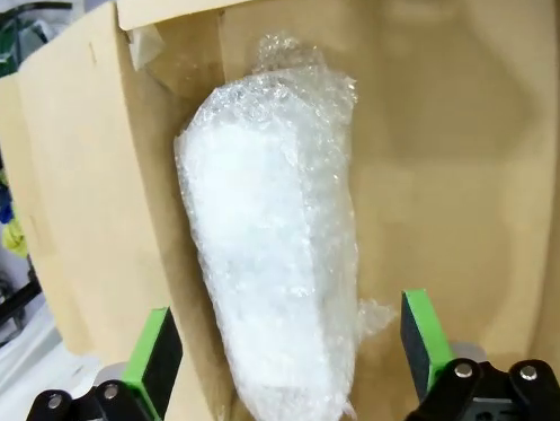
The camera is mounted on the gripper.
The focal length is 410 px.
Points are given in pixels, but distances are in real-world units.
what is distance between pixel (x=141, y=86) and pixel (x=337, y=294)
The segment joining pixel (x=141, y=86) and pixel (x=337, y=294) has a length of 12.2 centimeters.
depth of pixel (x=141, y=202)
The z-distance from the camera to pixel (x=141, y=202) is 16.0 centimeters.
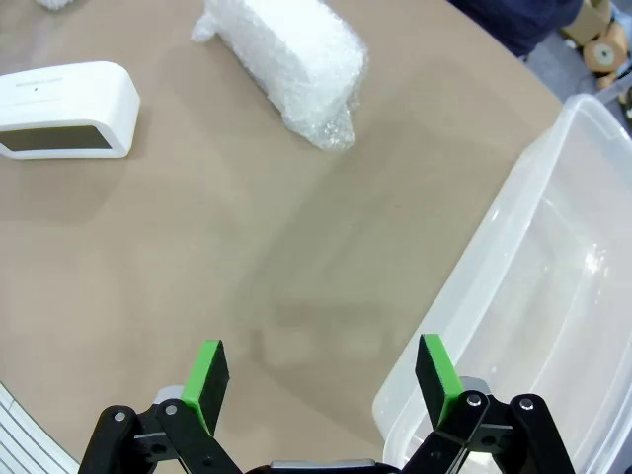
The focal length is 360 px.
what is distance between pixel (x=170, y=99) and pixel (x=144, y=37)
The segment joining pixel (x=170, y=99) and pixel (x=144, y=37) has a length of 8.4 centimeters.
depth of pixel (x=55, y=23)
The z-distance from the camera to pixel (x=55, y=23) is 26.0 centimeters.
